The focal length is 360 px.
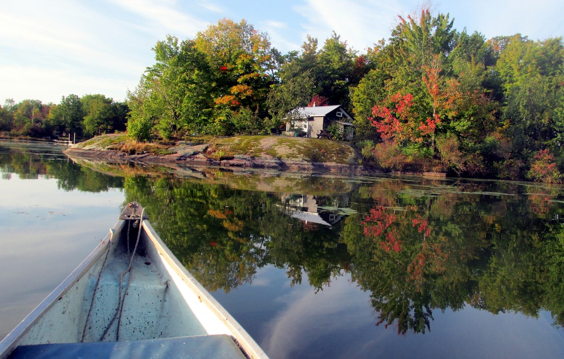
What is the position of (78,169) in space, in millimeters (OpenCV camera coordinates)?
(-9852, -490, 17422)

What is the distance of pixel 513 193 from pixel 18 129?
3046 inches

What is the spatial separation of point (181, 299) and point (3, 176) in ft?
42.4

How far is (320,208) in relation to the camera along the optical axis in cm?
1001

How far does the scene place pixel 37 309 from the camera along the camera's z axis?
2.26 meters

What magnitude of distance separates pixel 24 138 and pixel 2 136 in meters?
3.68

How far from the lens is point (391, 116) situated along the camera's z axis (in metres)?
31.1

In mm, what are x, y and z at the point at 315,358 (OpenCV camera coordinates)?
(284, 1534, 3084)

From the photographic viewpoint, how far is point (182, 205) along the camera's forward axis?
30.4 ft

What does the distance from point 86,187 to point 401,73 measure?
28.9 meters

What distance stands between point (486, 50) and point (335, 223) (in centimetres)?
4402

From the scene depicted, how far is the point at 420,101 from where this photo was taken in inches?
1133

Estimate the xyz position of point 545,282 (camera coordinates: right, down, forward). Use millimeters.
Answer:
(3972, 1546, 5410)

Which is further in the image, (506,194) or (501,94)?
(501,94)

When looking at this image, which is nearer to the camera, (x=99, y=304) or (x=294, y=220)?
(x=99, y=304)

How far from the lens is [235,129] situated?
3369 centimetres

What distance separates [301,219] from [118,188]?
6464 millimetres

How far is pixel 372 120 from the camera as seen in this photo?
3212 centimetres

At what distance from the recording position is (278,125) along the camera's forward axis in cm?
3378

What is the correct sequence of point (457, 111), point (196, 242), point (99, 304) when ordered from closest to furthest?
point (99, 304) < point (196, 242) < point (457, 111)

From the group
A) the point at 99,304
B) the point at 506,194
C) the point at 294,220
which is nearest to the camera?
the point at 99,304

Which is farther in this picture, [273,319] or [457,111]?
[457,111]

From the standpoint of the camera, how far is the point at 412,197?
13773mm
